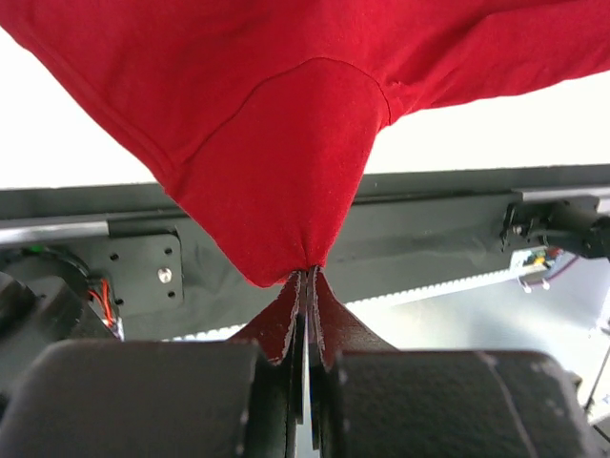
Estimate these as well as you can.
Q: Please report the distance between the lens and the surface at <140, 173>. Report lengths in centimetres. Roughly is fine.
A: 29 centimetres
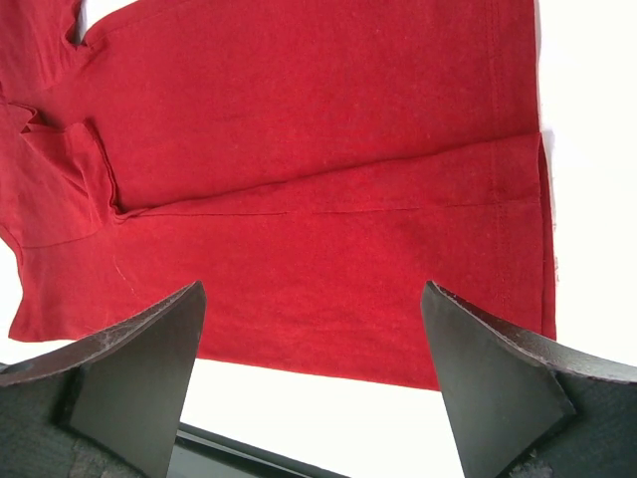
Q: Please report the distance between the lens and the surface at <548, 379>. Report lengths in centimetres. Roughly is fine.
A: 7 centimetres
